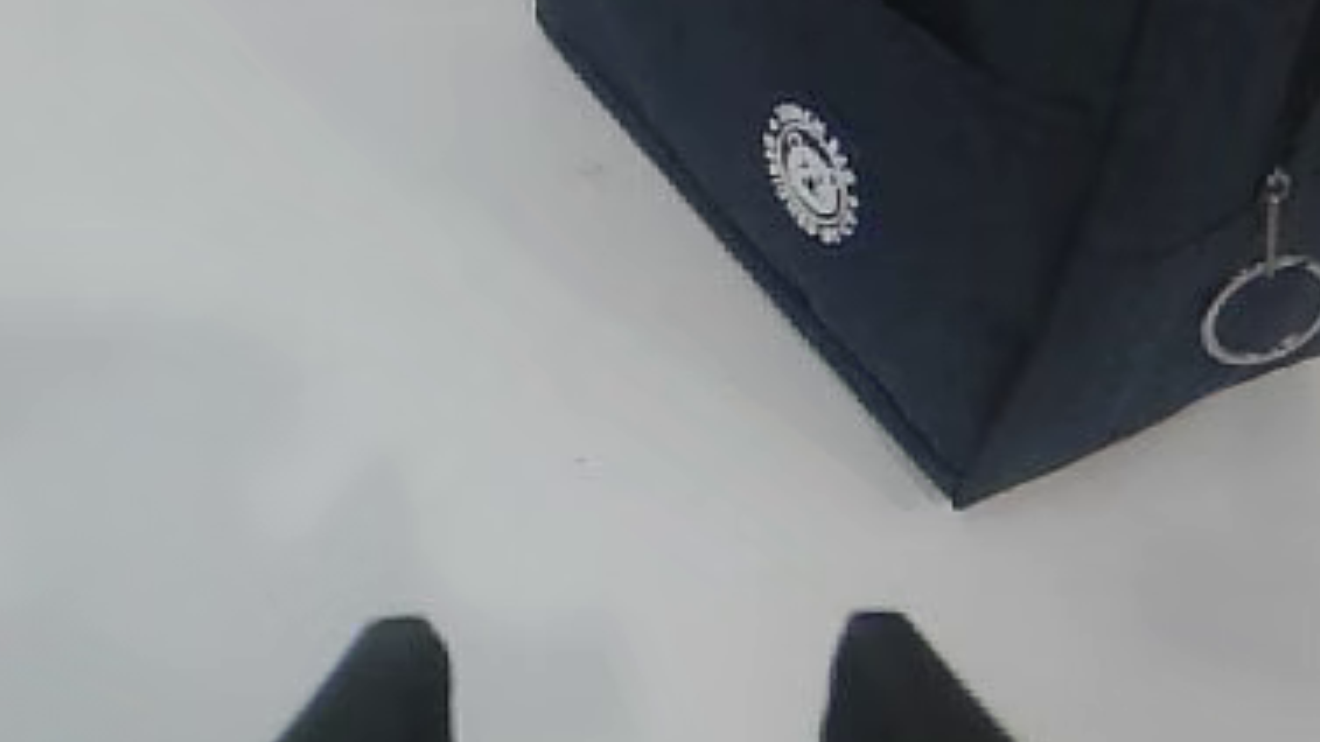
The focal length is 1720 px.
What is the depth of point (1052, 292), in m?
0.342
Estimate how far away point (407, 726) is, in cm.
10.1
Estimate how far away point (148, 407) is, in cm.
42.0
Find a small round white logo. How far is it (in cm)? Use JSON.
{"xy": [817, 183], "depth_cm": 38.8}
